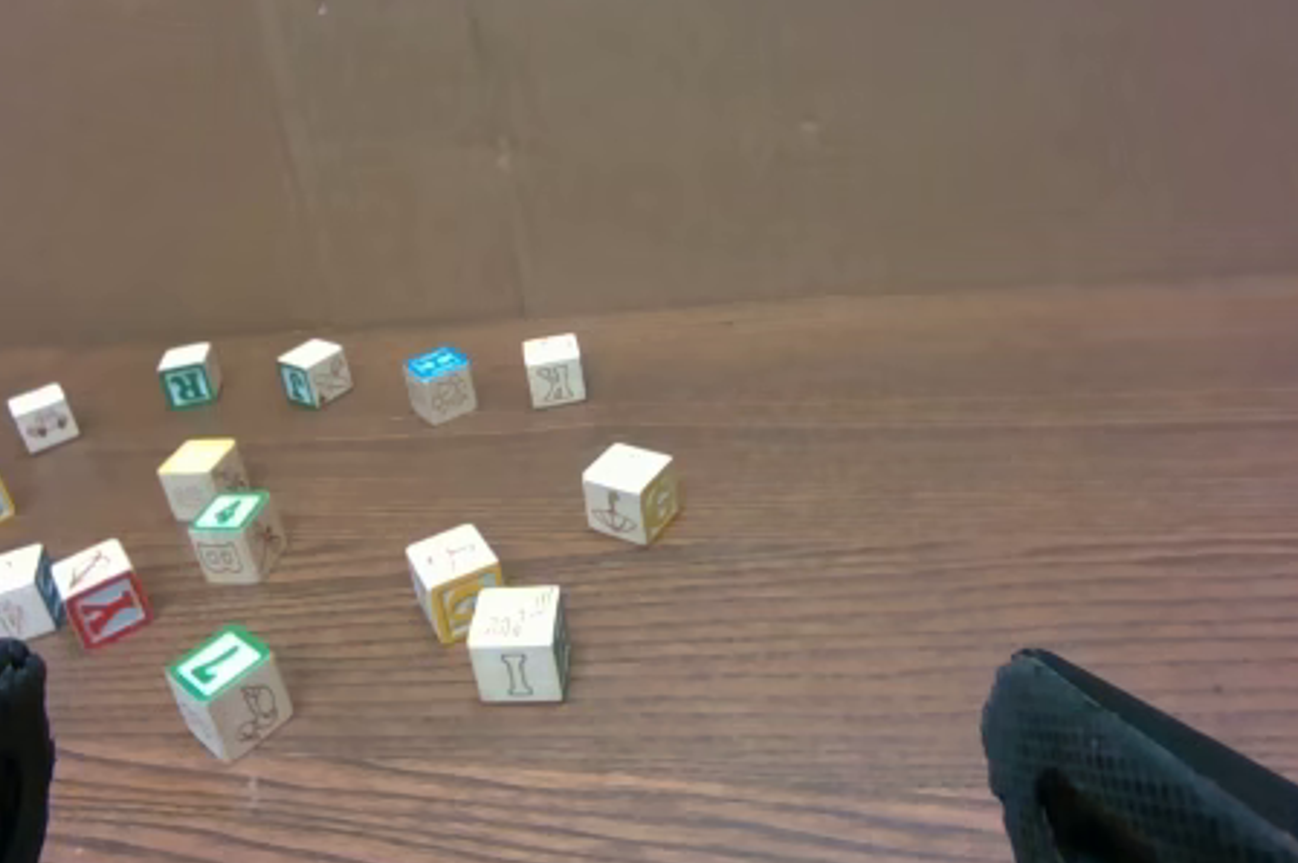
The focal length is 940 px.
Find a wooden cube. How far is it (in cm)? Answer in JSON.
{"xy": [230, 676], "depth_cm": 33.1}
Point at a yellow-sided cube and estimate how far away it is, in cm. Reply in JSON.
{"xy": [453, 566], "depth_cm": 36.8}
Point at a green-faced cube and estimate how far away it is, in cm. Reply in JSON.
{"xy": [236, 531], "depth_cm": 41.7}
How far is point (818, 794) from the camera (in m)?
0.287
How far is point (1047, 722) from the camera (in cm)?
8.5
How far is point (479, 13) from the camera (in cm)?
57.9
